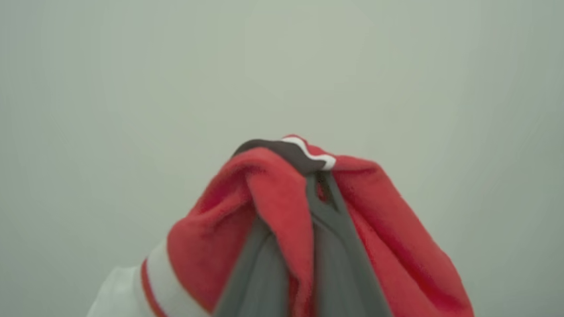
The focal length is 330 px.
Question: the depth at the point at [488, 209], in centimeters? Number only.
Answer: 57.0

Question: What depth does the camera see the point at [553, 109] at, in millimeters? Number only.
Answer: 528

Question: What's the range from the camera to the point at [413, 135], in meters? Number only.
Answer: 0.520

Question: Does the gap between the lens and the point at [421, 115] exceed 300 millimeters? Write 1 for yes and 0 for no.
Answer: 1

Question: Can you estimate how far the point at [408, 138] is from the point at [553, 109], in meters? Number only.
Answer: 0.261

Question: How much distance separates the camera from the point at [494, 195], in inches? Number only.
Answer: 22.2

